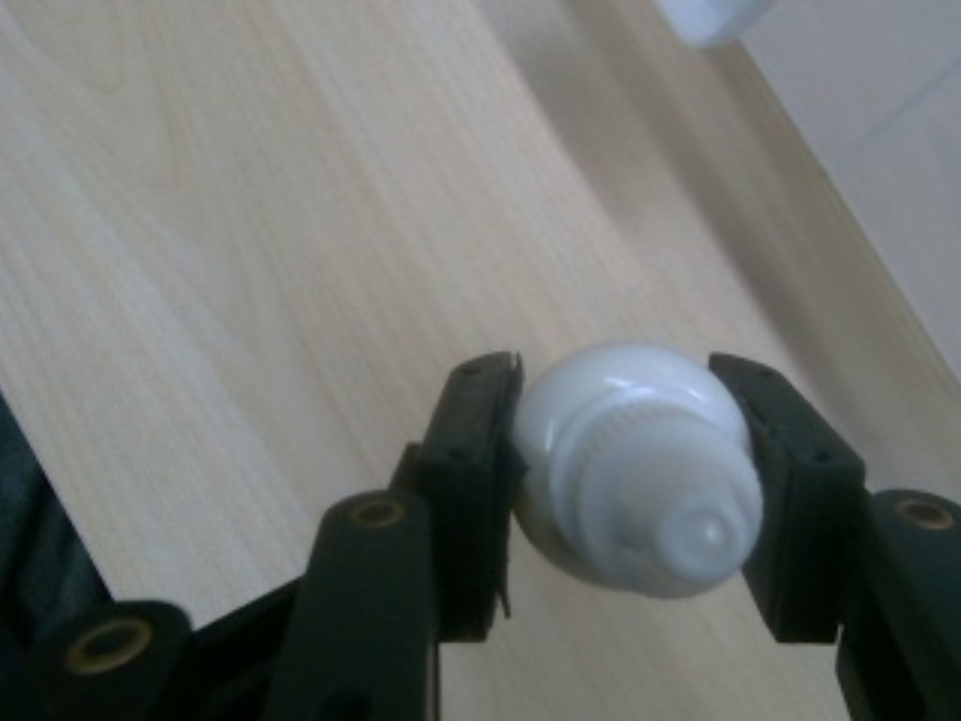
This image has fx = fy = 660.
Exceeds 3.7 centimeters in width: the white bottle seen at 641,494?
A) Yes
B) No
B
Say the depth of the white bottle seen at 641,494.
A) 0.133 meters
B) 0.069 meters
B
